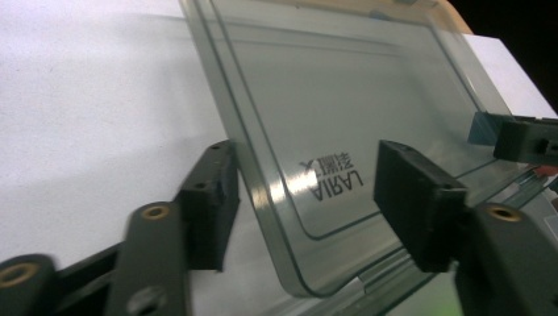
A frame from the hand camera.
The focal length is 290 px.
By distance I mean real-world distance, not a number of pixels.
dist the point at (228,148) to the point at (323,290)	5.7 cm
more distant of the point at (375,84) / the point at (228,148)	the point at (375,84)
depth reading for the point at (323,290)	9.7 cm
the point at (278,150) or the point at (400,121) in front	the point at (278,150)
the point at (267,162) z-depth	10.9 cm
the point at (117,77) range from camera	11.0 cm
